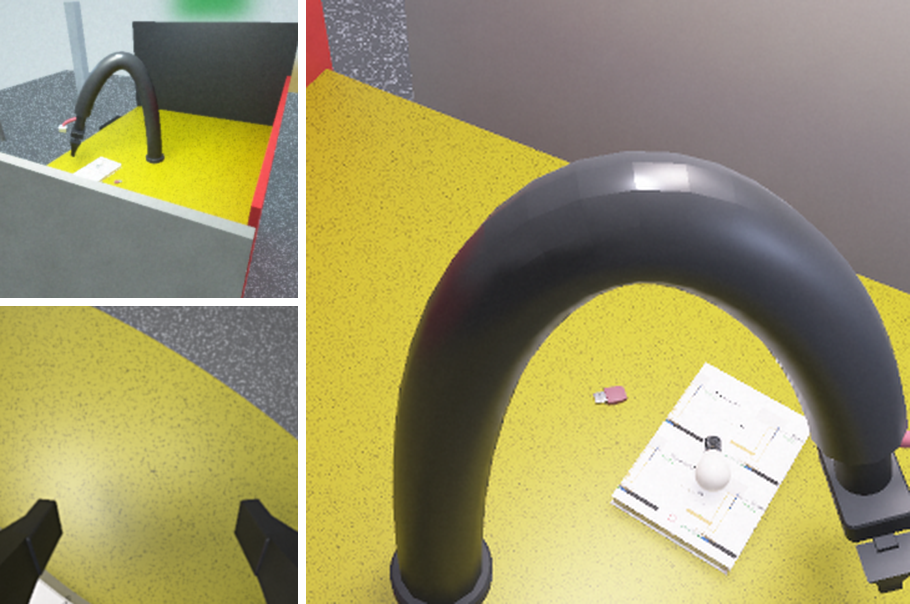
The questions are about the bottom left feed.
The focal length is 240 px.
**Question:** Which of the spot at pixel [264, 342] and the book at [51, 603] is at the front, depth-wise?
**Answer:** the book at [51, 603]

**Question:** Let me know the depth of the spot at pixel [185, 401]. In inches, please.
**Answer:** 6.6 in

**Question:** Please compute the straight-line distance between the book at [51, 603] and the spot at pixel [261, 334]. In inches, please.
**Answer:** 51.7 in

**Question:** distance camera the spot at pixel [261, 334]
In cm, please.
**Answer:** 101.9 cm

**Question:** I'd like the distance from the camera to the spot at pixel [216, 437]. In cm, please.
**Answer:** 16.8 cm

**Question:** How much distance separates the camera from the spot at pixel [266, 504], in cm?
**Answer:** 17.0 cm

